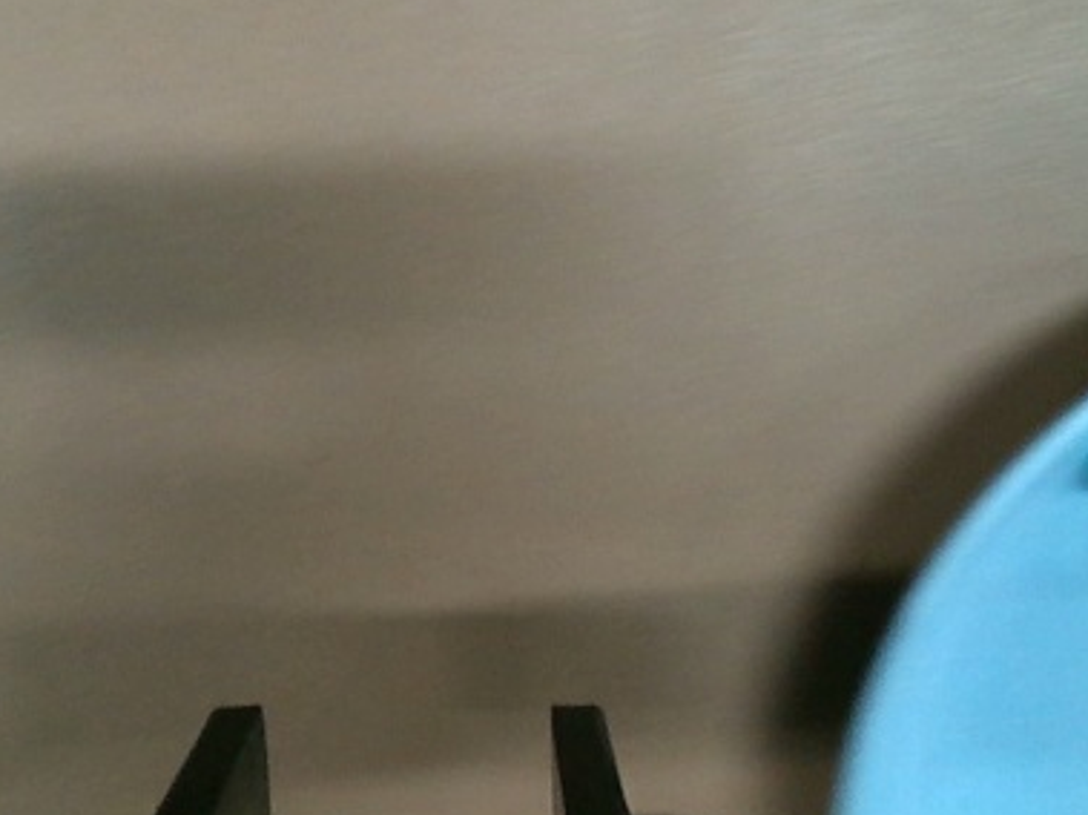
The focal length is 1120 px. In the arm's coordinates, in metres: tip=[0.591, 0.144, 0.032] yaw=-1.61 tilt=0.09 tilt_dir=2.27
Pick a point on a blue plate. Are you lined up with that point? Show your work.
Blue plate: pixel (988, 810)
Going straight down, the gripper lands at: (431, 650)
Gap right in the picture: about 0.097 m
Gap up in the picture: about -0.025 m
Picture right, in the arm's axes = (cos(yaw), sin(yaw)) = (cos(-1.61), sin(-1.61)) = (-0.039, -0.999)
Picture up, in the arm's axes = (-sin(yaw), cos(yaw)) = (0.999, -0.039)
Move = gap right * picture right + gap up * picture up = 0.097 * (-0.039, -0.999) + (-0.025) * (0.999, -0.039) = (-0.029, -0.096) m
Goal = tip + move = (0.591, 0.144) + (-0.029, -0.096) = (0.562, 0.048) m
Distance to move = sqrt((-0.029)^2 + (-0.096)^2) = 0.100 m
Lined up (within 0.02 m)? 0.100 >= 0.02, so no
